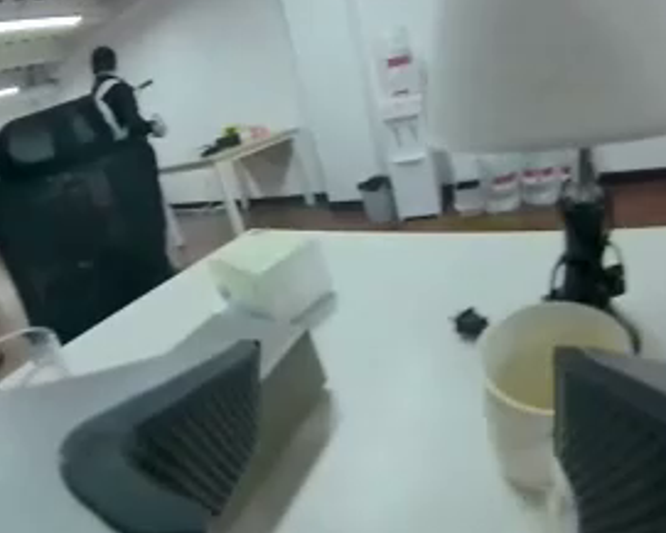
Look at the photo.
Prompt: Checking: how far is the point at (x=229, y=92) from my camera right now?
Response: 318.0 centimeters

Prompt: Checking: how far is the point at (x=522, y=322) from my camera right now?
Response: 22.2 centimeters

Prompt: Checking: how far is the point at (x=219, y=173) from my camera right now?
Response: 253.7 centimeters

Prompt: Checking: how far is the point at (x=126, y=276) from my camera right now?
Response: 95.1 centimeters

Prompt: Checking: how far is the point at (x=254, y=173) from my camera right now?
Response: 359.8 centimeters

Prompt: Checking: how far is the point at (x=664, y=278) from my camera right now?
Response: 29.3 centimeters

